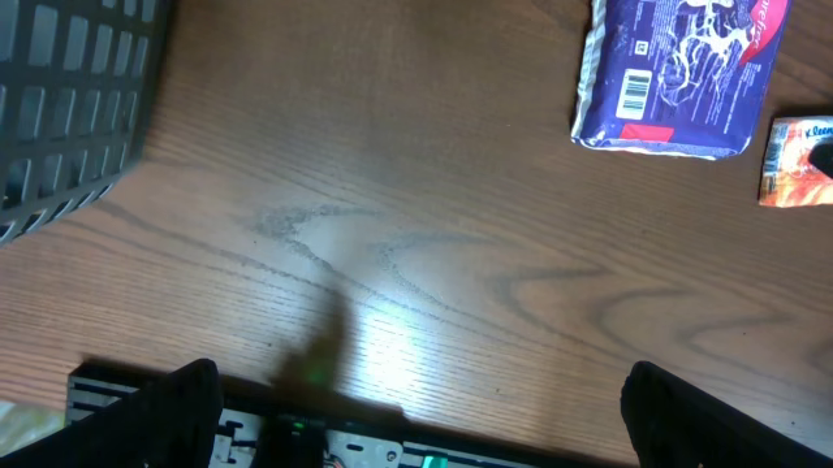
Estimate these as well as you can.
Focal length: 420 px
Operator: What is the depth value of the orange packet at pixel column 797, row 186 in inches?
Robot: The orange packet at pixel column 797, row 186 appears at a camera distance of 14.4 in.
Operator: To center the gripper on the orange packet at pixel column 797, row 186, go left or right?
Robot: With respect to the fingers, the orange packet at pixel column 797, row 186 is located on the right.
